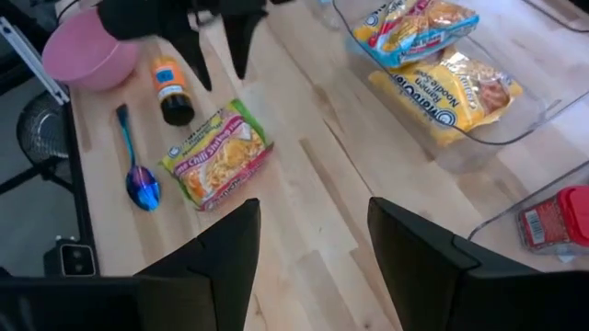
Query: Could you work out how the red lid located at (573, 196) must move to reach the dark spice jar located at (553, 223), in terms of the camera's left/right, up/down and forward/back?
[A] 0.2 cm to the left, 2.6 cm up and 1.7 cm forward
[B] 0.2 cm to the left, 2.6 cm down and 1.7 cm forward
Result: B
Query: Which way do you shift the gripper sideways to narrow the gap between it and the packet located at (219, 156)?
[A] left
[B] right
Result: A
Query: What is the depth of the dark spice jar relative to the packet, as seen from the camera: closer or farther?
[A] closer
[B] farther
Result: A
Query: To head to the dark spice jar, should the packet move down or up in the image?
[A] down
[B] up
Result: A
